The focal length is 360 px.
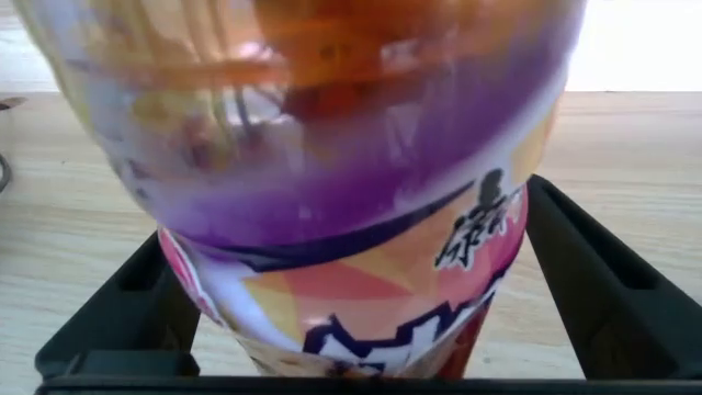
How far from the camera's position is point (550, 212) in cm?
9.7

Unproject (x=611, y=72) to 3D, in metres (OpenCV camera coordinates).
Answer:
(0.257, -0.123, 0.336)

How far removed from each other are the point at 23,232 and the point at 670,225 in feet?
1.472

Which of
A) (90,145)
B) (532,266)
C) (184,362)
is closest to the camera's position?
(184,362)

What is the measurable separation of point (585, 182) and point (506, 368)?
0.538 ft

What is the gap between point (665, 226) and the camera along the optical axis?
216 mm

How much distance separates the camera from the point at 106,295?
2.89 inches

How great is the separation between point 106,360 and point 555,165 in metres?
0.299

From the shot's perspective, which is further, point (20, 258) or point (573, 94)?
point (573, 94)

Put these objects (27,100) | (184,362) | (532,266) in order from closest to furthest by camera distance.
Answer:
(184,362)
(532,266)
(27,100)

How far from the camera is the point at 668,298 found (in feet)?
0.235

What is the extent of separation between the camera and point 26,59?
1.555 feet

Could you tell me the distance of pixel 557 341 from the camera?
0.168 meters

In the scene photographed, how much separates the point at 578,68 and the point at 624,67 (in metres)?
0.038

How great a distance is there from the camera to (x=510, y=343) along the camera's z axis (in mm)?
169

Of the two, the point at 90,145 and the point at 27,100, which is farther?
the point at 27,100

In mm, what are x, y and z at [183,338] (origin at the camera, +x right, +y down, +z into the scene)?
(-38, 32, 83)

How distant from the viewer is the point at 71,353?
6.3cm

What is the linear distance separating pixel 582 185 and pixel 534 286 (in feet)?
0.350

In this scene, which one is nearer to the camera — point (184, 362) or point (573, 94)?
point (184, 362)

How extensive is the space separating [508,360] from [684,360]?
11.4cm

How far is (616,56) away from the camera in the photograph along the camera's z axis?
1.058 feet

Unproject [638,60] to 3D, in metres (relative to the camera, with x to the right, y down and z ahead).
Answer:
(0.272, -0.129, 0.322)
